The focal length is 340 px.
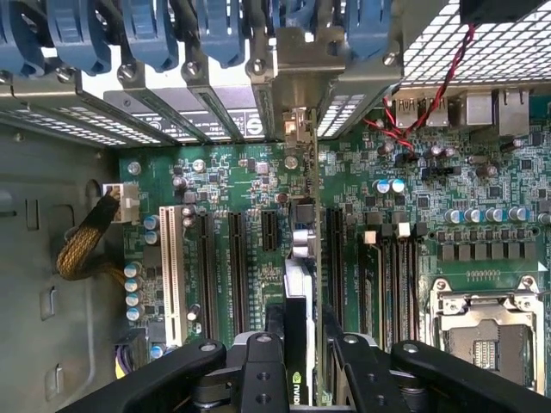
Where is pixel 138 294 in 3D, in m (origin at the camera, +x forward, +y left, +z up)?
(0.211, 0.086, -0.053)

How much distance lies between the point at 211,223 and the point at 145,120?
0.267 feet

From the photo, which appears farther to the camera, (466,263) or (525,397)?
(466,263)

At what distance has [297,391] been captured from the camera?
133 mm

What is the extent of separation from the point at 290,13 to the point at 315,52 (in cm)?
1.3

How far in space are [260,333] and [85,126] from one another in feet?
0.39

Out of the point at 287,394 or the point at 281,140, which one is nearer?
the point at 287,394

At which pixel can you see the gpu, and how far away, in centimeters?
(298,292), 13.5 centimeters

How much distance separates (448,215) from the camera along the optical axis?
0.688ft

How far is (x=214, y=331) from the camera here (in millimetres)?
214

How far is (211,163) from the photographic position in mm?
215

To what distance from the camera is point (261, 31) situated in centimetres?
10.1

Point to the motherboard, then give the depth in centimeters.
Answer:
(482, 250), 20.9 centimeters

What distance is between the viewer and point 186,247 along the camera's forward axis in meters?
0.22

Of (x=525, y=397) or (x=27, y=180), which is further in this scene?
(x=27, y=180)

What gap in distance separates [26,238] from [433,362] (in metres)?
0.17

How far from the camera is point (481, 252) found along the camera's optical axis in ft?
0.69

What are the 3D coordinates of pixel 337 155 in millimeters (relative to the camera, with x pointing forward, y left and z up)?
(213, -38, 34)

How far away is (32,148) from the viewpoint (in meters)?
0.15
